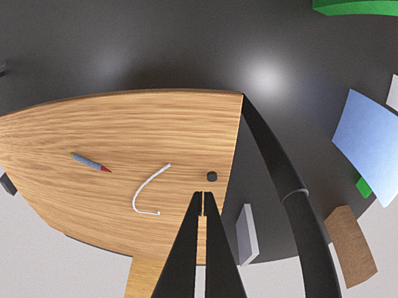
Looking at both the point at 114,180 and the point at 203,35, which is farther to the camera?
the point at 203,35

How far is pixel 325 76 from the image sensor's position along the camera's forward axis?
965 mm

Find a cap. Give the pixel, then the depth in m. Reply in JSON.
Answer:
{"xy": [211, 176], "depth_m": 0.357}

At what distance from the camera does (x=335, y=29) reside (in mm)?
709

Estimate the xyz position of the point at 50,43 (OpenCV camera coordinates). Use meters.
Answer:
(-1.364, -0.969, 0.810)

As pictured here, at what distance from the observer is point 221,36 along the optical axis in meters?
0.898

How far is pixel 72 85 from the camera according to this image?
3.533ft

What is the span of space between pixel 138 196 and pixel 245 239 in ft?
5.532

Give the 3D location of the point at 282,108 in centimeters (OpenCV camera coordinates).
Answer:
(67.4, -33.1, 117.4)

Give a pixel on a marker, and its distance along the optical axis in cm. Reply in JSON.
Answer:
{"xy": [88, 162], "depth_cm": 34.9}

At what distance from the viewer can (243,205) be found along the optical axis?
6.178 feet

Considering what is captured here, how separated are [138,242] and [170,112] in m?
0.685

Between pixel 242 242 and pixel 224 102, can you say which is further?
pixel 242 242

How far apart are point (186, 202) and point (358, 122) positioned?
1563 millimetres

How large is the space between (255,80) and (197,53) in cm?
46.0

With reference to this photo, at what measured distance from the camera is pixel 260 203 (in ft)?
6.193

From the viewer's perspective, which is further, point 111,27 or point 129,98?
point 111,27

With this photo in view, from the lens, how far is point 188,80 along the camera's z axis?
1092 millimetres

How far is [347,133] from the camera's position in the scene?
107.5 centimetres
